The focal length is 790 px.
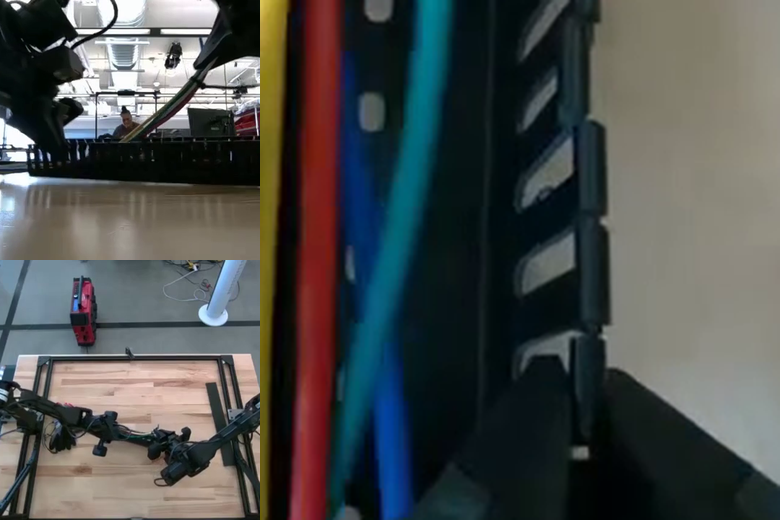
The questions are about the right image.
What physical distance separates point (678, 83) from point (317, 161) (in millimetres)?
73

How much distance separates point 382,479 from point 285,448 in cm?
1.5

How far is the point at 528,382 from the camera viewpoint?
0.329 feet

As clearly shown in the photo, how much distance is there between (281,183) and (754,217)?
82 mm

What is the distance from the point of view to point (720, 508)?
0.066 metres

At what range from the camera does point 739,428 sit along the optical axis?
13.2 centimetres

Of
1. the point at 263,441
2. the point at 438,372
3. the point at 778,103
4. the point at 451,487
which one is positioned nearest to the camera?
the point at 451,487

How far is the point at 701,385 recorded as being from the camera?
13.5 centimetres

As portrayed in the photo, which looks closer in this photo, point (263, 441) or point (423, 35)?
point (263, 441)

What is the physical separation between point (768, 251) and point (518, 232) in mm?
46

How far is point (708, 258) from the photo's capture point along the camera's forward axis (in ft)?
0.459

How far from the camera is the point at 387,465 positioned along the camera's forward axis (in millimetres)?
115

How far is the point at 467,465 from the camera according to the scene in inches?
2.92

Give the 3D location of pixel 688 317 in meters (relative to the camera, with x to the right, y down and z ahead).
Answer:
(0.029, 0.010, 0.138)

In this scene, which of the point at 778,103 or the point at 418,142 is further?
the point at 778,103

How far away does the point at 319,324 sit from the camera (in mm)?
108

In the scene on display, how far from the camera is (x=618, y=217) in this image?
14.3cm

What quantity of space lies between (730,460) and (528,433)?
2.0 cm

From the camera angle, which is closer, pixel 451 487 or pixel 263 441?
pixel 451 487

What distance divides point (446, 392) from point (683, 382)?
1.61 inches

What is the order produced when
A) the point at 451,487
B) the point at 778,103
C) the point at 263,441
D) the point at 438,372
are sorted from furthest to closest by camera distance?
the point at 778,103 → the point at 438,372 → the point at 263,441 → the point at 451,487

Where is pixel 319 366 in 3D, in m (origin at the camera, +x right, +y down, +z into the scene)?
(-0.028, 0.015, 0.108)

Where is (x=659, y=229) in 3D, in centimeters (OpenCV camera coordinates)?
(2.5, -0.5, 14.2)
